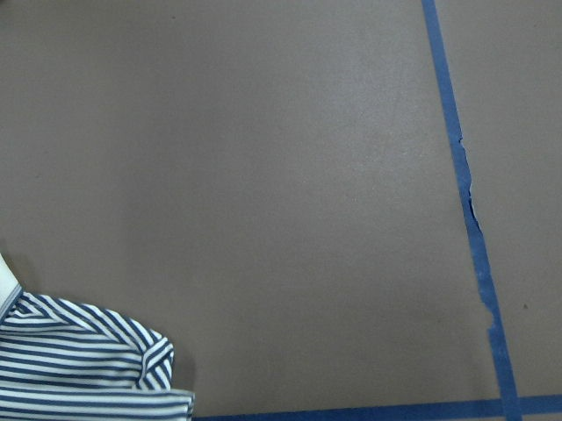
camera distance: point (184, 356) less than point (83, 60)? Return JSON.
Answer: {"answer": true}
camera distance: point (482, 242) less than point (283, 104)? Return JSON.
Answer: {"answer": true}
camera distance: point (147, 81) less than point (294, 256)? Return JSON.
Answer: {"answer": false}
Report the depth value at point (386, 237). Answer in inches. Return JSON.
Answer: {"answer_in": 11.1}
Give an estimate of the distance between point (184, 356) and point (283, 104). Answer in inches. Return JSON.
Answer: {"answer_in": 7.9}
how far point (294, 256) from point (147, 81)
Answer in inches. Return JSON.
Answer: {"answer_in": 7.7}
